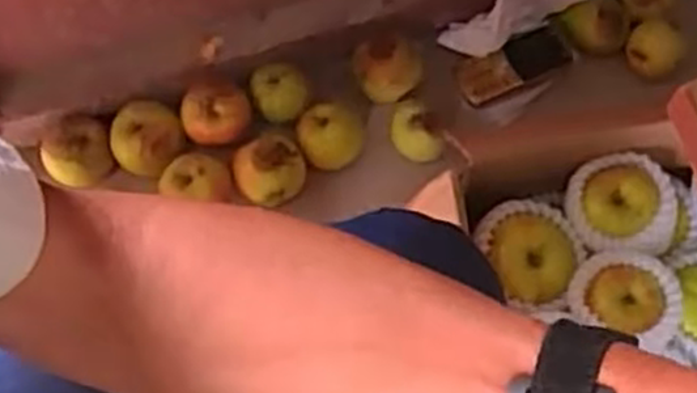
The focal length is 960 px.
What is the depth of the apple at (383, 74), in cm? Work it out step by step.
Edge pixels: (351, 68), (424, 68)
Actual span ≈ 7.2 cm
Span in the image = 424 − 351 = 73 px
Depth = focal length × actual span ÷ span in the image = 960 × 7.2 ÷ 73 = 94.7 cm
